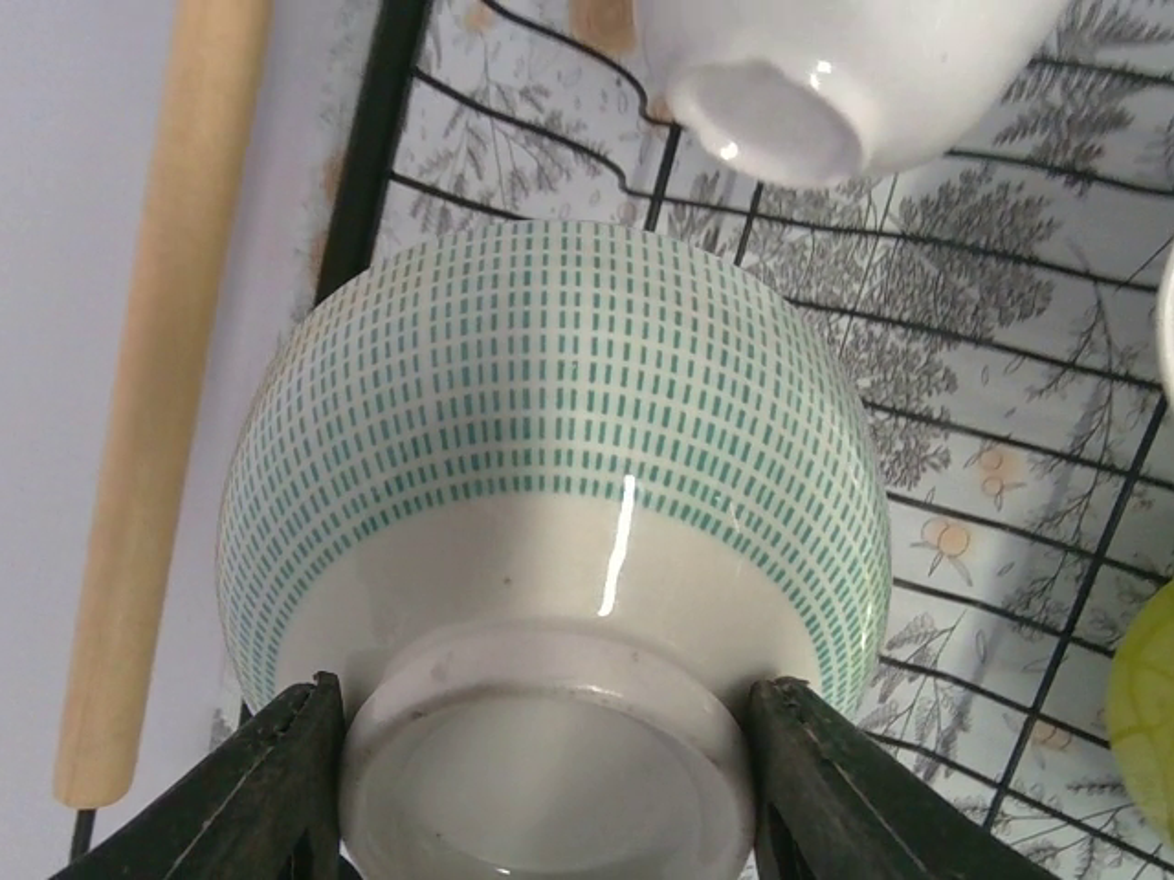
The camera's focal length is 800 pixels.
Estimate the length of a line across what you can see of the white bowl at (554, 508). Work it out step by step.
Real span: about 9.2 cm
Opposite edges: (221, 550), (886, 550)
Span in the image = 886 - 221 = 665 px
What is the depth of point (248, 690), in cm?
11.3
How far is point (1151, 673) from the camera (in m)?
0.213
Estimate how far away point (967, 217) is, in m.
0.266
